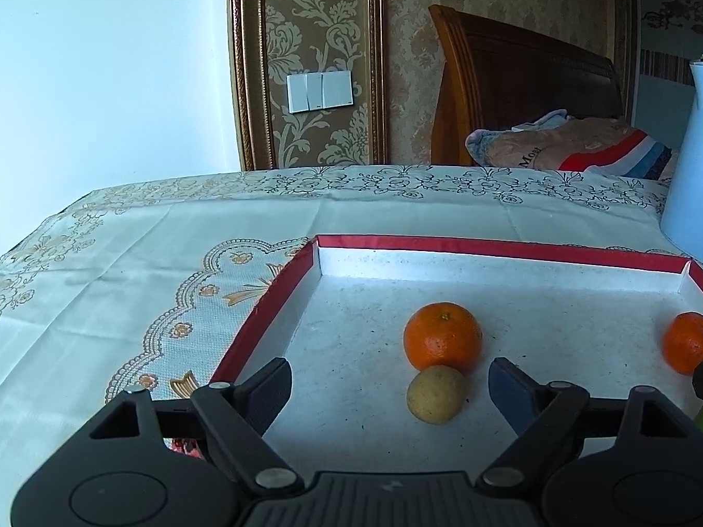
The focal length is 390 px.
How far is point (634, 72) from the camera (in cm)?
251.3
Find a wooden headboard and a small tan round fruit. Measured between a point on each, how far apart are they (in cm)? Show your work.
Wooden headboard: pixel (505, 74), depth ≈ 118.9 cm
Small tan round fruit: pixel (436, 392), depth ≈ 17.2 cm
Difference in the image plane ≈ 83.1 cm
Depth difference = 118.9 - 17.2 = 101.7 cm
Straight-line distance = √(difference in the image plane² + depth difference²) = √(83.1² + 101.7²) = 131.3 cm
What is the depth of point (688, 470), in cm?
5.0
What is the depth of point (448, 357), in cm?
19.5
